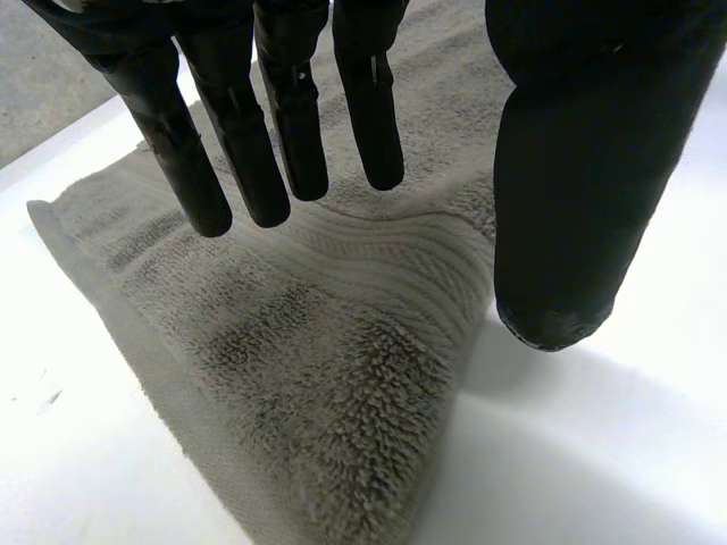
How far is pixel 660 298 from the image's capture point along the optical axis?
0.509ft

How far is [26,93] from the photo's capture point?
1.995 feet

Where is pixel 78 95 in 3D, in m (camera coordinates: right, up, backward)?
(-0.418, 0.265, -0.647)

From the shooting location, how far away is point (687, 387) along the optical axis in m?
0.134

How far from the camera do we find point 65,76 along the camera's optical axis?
0.630 metres

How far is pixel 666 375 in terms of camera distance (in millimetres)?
137

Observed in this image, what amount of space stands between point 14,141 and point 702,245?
78.0 cm

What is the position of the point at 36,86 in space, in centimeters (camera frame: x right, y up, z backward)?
(-45.5, 26.3, -61.3)

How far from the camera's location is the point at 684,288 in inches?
6.12

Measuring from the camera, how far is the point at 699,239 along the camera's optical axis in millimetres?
167

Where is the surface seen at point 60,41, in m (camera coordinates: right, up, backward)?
(-0.424, 0.328, -0.617)

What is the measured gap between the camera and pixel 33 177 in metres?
0.493

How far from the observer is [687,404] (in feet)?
0.428
